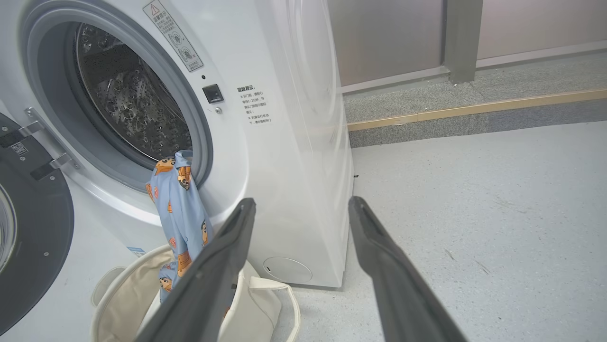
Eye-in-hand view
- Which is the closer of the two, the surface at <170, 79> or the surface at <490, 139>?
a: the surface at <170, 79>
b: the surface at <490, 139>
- a
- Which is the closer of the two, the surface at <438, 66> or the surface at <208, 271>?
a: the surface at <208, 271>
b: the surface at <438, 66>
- a
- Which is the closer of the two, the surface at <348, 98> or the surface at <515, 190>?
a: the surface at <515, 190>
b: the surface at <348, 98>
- a
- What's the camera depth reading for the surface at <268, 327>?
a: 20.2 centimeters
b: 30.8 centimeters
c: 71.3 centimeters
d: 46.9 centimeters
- d
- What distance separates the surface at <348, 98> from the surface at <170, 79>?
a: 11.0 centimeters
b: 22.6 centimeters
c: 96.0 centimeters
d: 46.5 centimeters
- c
